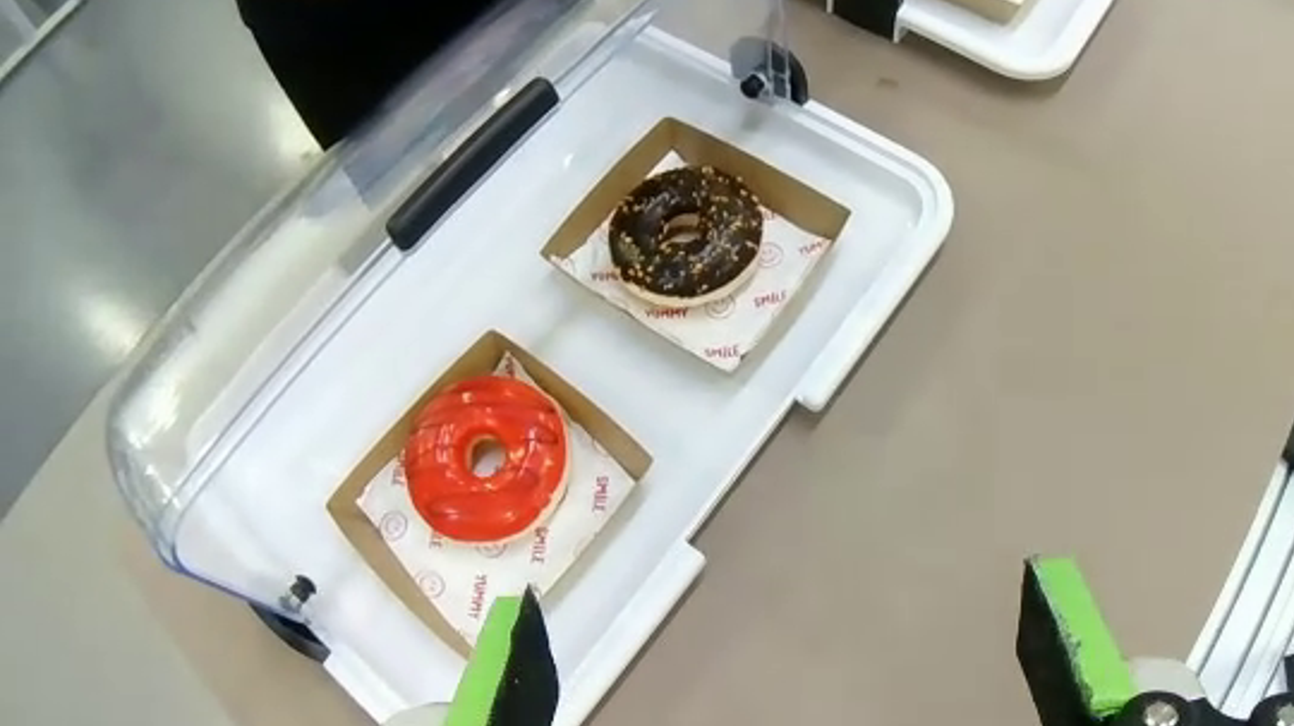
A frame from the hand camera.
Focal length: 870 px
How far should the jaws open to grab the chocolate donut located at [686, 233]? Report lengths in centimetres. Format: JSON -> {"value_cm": 9}
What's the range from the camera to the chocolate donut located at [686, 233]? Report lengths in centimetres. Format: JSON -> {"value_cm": 51}
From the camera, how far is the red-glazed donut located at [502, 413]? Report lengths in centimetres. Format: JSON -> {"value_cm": 45}
